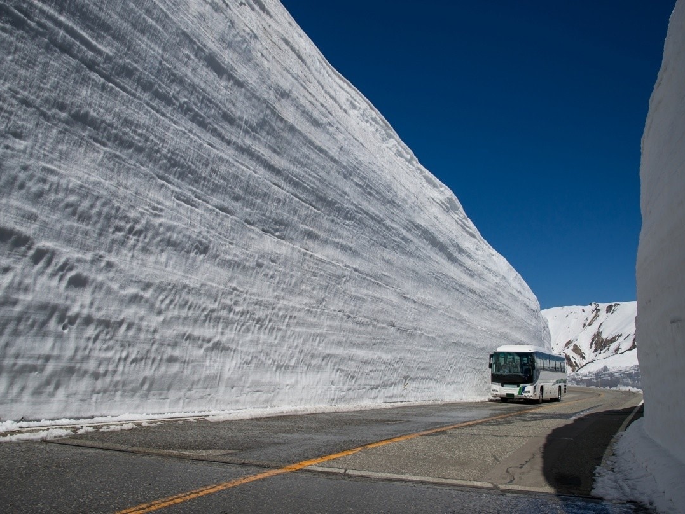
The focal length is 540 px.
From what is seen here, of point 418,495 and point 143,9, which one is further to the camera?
point 143,9

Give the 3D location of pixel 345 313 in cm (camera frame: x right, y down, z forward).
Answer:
(7, 168, 1611)

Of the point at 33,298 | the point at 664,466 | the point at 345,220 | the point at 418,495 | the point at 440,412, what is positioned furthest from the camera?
the point at 345,220

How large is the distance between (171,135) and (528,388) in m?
17.3

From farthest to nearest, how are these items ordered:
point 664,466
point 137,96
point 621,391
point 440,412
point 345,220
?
point 621,391 > point 345,220 > point 440,412 > point 137,96 > point 664,466

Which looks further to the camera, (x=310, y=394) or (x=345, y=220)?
(x=345, y=220)

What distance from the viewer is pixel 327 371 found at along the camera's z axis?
14.9 m

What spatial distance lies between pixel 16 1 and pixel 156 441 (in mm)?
6475

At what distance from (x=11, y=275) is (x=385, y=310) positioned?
1324 cm

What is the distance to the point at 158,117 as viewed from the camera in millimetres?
10426

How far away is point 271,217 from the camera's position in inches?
524

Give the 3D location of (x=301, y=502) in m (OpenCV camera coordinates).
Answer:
(-0.28, 1.67, 3.68)

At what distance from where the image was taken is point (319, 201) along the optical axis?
51.8 feet

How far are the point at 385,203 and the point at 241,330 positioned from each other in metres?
10.2

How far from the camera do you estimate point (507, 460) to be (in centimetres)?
591

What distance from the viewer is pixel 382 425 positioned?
950cm

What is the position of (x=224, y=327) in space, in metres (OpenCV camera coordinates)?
(-2.42, 1.45, 11.09)

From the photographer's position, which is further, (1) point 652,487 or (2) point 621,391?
(2) point 621,391

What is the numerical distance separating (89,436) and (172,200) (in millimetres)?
4998

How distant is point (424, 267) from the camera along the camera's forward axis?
2278 cm

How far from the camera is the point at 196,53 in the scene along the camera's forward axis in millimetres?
11764

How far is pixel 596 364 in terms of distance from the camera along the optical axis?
215 feet

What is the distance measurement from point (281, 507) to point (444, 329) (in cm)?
2070
